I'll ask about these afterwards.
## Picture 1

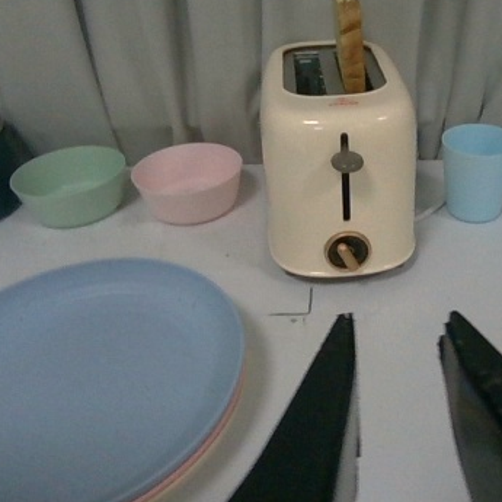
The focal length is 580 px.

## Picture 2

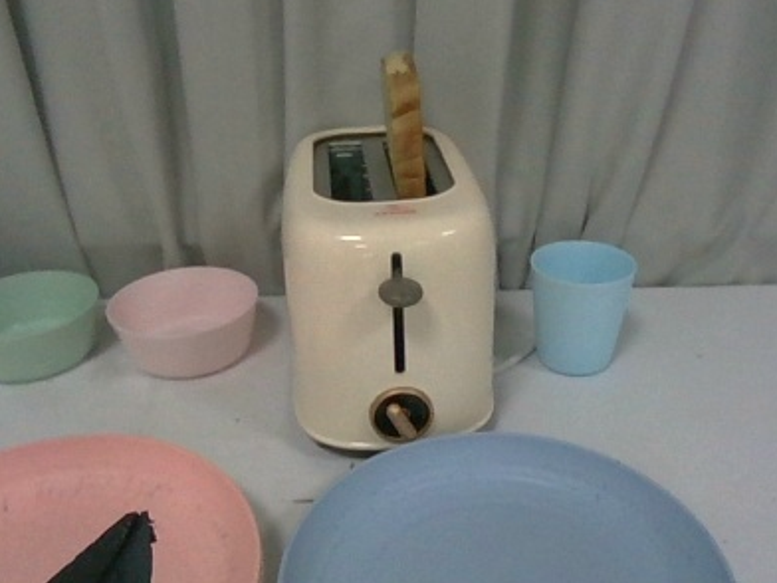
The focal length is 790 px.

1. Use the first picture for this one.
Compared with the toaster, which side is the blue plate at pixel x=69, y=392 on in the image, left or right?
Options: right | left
left
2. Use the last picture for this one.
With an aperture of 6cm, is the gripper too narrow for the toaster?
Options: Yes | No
Yes
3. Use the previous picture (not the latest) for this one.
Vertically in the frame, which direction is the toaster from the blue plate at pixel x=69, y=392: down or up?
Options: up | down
up
